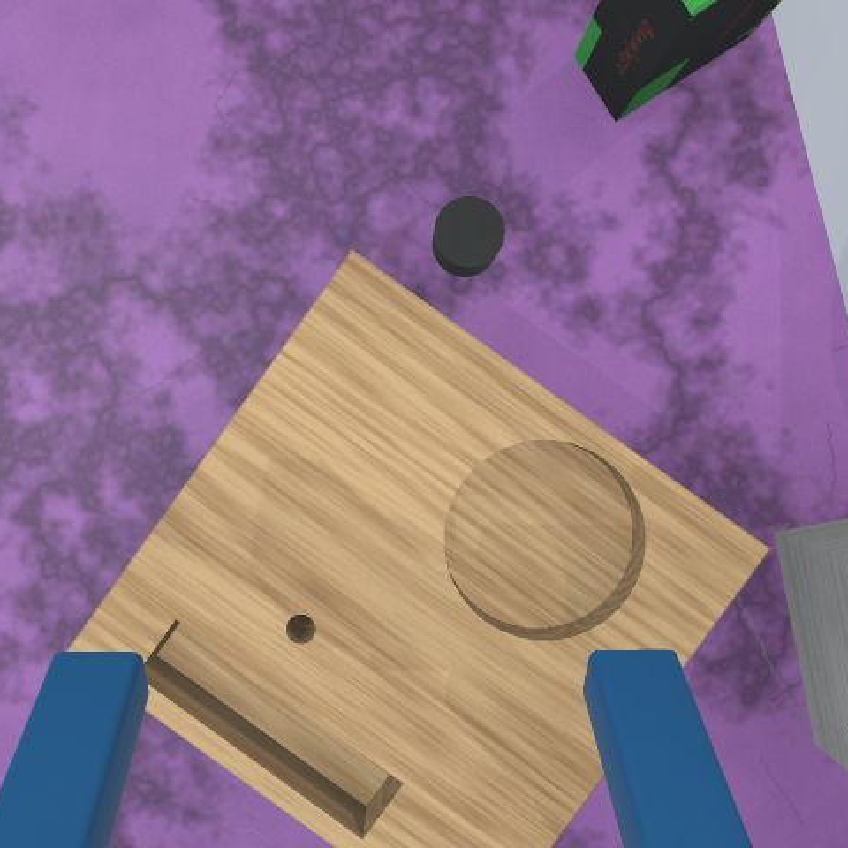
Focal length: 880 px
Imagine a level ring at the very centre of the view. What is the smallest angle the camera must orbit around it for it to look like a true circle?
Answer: approx. 1 deg
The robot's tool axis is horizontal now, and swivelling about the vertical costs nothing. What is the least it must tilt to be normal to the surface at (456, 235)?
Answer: approx. 90 deg
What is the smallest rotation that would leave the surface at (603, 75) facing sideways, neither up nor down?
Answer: approx. 0 deg
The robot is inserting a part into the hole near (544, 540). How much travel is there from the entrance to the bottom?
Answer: approx. 1 centimetre
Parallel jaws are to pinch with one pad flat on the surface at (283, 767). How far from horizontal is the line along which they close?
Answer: approx. 0 deg
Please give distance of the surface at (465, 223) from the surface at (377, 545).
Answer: approx. 8 centimetres
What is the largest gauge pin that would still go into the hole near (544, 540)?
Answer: approx. 4 centimetres
